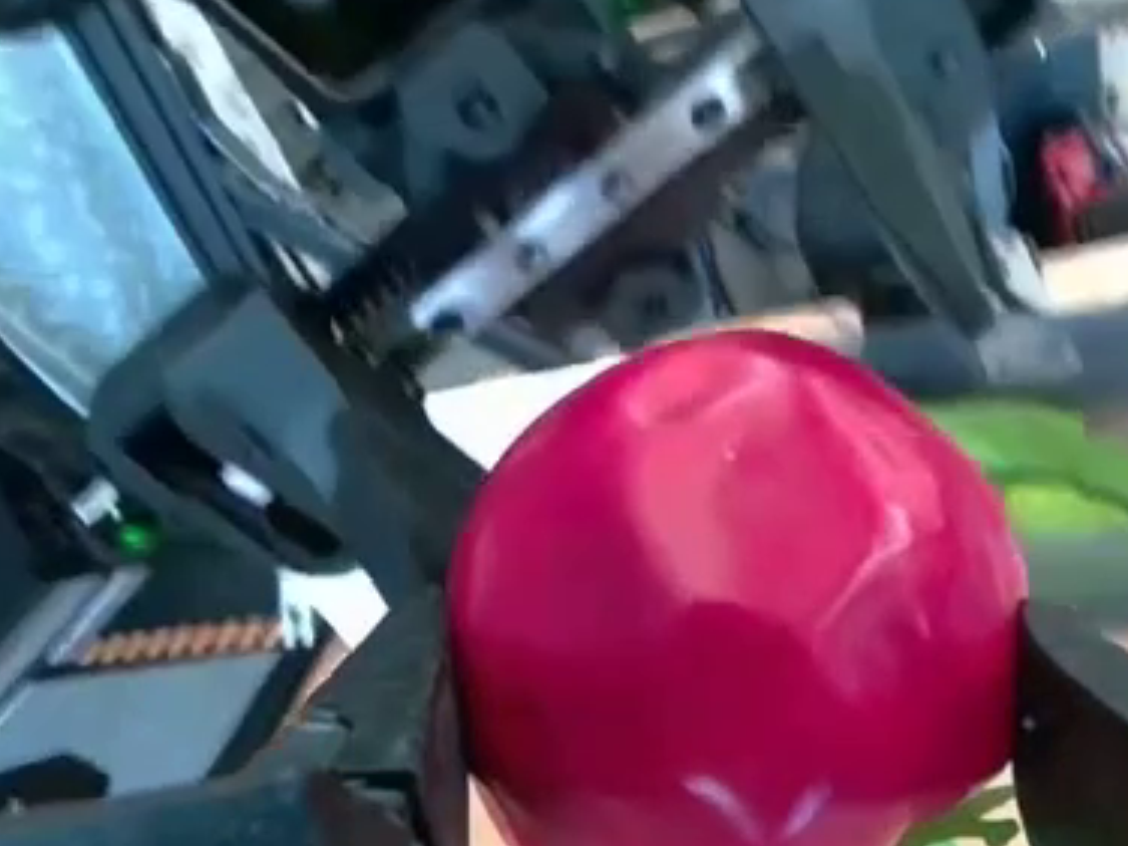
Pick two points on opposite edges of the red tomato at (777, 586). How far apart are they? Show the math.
True span ≈ 5.9 cm
Endpoints: (488, 801), (960, 452)
Span in the image = √((960 - 488)² + (801 - 452)²) = 587 px
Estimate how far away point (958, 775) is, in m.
0.09
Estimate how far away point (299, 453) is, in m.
0.17
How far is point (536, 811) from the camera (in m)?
0.09
